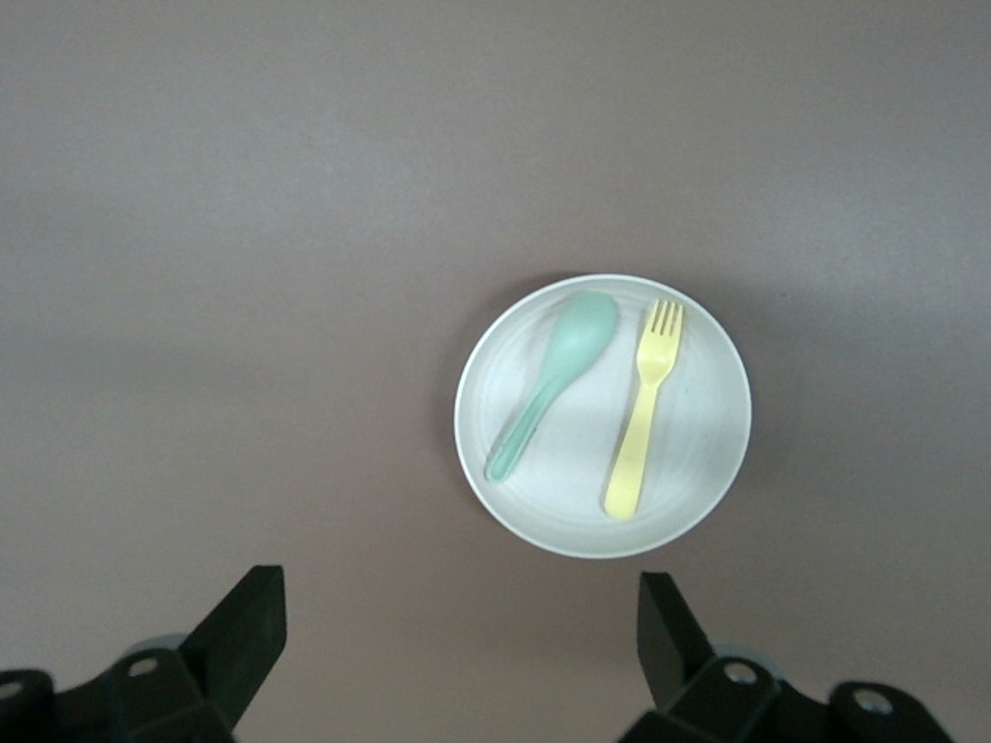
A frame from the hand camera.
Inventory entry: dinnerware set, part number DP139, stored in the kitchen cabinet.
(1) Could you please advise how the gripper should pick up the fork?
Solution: Gently, by its handle
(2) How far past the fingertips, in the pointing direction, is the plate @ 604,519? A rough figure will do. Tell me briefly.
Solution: 27 centimeters ahead.
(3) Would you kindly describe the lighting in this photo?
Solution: Rather dim, with soft shadows
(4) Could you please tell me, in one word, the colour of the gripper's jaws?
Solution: Black
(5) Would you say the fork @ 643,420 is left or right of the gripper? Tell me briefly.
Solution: Right, as far as I can tell.
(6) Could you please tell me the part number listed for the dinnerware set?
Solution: The part number listed for the dinnerware set is DP139.
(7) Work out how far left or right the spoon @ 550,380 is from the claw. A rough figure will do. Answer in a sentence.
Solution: I'd say 4 centimeters right.
